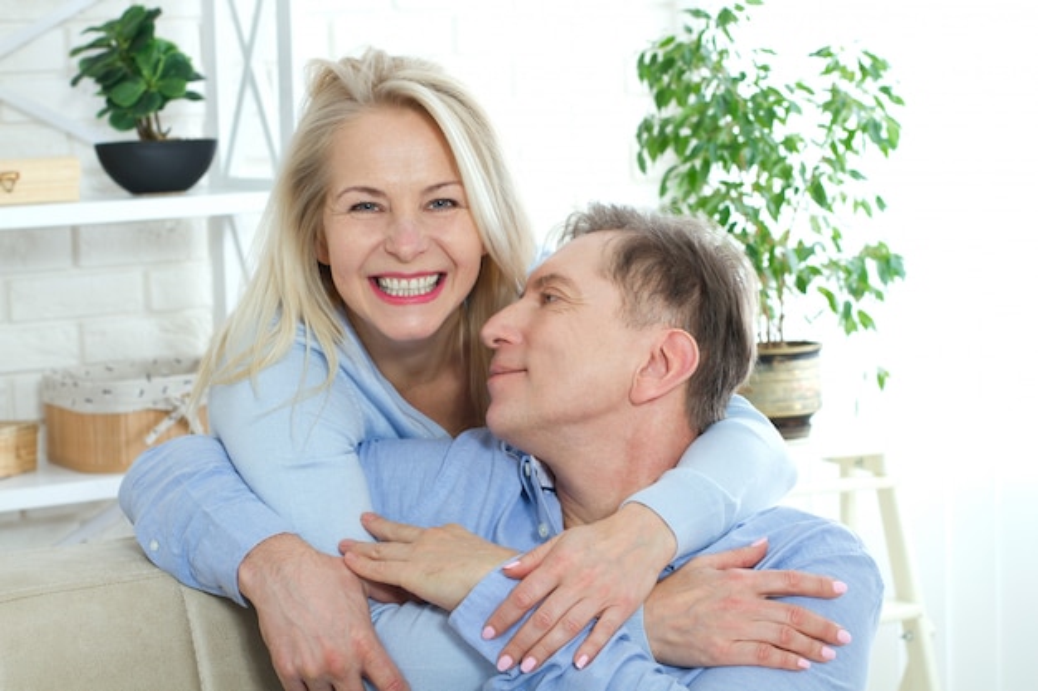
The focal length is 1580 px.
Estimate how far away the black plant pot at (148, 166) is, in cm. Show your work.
Endpoints: (96, 155), (215, 151)
Physical size ~ 19.1 cm
Size in the image = sqrt((215 - 96)**2 + (155 - 151)**2) = 119 px
Depth = focal length * physical size / size in the image = 1580 * 19.1 / 119 = 253.6 cm
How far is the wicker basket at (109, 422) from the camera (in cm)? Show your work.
Endpoints: (44, 424), (190, 424)
Physical size ~ 23.8 cm
Size in the image = 190 - 44 = 146 px
Depth = focal length * physical size / size in the image = 1580 * 23.8 / 146 = 257.6 cm
